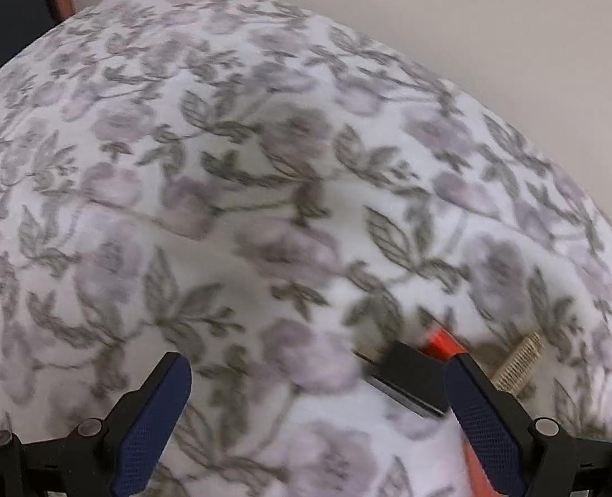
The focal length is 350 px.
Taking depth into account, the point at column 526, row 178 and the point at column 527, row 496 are 333 mm apart.
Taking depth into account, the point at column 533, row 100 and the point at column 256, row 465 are 432 mm apart.
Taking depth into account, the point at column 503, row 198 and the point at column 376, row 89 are 166 mm apart.
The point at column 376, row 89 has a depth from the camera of 323 mm.
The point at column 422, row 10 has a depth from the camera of 315 mm.
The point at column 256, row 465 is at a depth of 183 mm.
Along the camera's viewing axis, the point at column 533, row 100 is 298 mm out.
